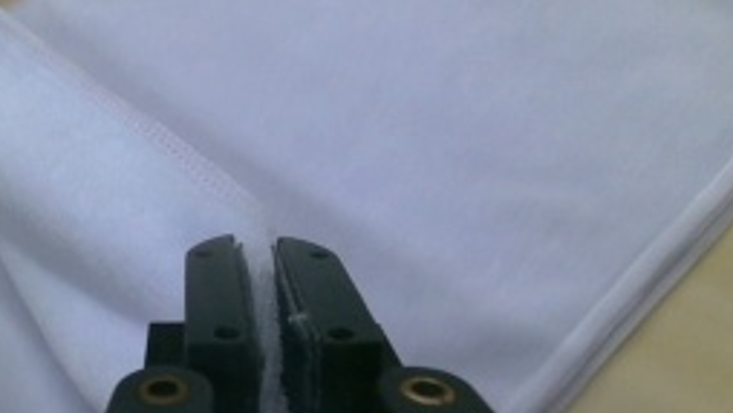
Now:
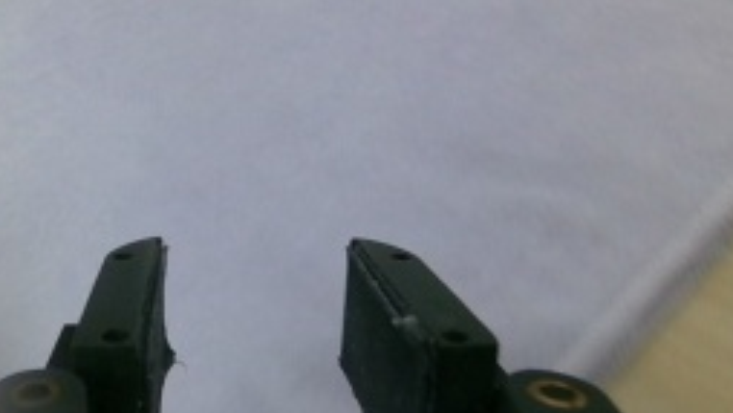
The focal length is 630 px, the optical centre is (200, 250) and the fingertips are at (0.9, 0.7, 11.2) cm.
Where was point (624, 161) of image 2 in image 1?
[618, 159]
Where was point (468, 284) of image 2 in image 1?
[477, 275]
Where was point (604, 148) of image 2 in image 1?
[600, 150]
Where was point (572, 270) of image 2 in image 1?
[573, 257]
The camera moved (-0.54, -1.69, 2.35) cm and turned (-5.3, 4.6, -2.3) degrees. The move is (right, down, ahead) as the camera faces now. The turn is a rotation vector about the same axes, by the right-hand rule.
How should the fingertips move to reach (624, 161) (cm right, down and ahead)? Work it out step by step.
In image 1: (618, 159)
Lens distortion: small
Corrected for the turn = (618, 159) rotated by (5.3, -4.6, 2.3) degrees = (559, 120)
Parallax in x = 559 - 624 = -65 px
Pixels from centre = 559 - 200 = 359 px
Depth = (focal length * move right - pixels from centre * move ahead) / parallax = (630 * (-0.54) - 359 * 2.35) / (-65) = (-340.2 - 843.65) / (-65) = -1183.85 / (-65) = 18.2 cm
Right of the camera ~ 12.4 cm
Down from the camera ~ -2.6 cm
Offset = (right, down, depth) - fingertips = (12.4, -2.6, 18.2) - (0.9, 0.7, 11.2) = (11.5, -3.3, 7.0) cm
Between the fingers? no
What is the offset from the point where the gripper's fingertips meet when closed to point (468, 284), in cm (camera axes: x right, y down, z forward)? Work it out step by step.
In image 1: (477, 275)
Lens distortion: small
Corrected for the turn = (477, 275) rotated by (5.3, -4.6, 2.3) degrees = (419, 227)
Parallax in y = 227 - 284 = -57 px
Pixels from centre = 227 - 250 = -23 px
Depth = (focal length * move down - pixels from centre * move ahead) / parallax = (630 * (-1.69) - (-23) * 2.35) / (-57) = (-1064.7 - (-54.05)) / (-57) = -1010.65 / (-57) = 17.7 cm
Right of the camera = (x - centre x) * depth / focal length = (468 - 200) * 17.7 / 630 = 7.5 cm
Down from the camera = (y - centre y) * depth / focal length = (284 - 250) * 17.7 / 630 = 1.0 cm
Offset = (right, down, depth) - fingertips = (7.5, 1.0, 17.7) - (0.9, 0.7, 11.2) = (6.6, 0.3, 6.5) cm
Between the fingers? no
